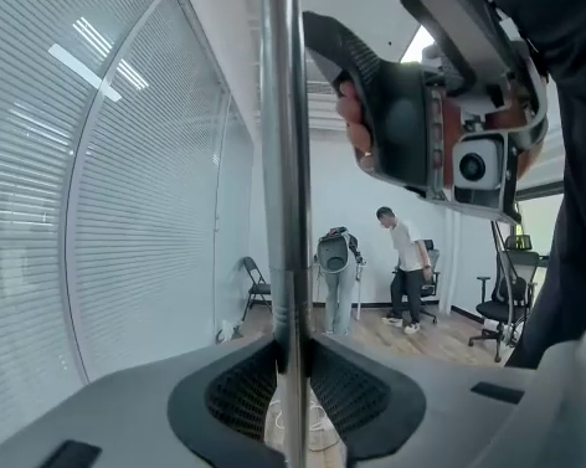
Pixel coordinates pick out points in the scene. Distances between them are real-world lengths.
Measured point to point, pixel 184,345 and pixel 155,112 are 122.7 cm apart.
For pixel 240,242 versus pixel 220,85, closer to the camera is pixel 220,85.
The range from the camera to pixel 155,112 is 64.6 cm.
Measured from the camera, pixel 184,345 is 89.7 cm away.
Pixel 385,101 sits 9.9 cm from the camera.
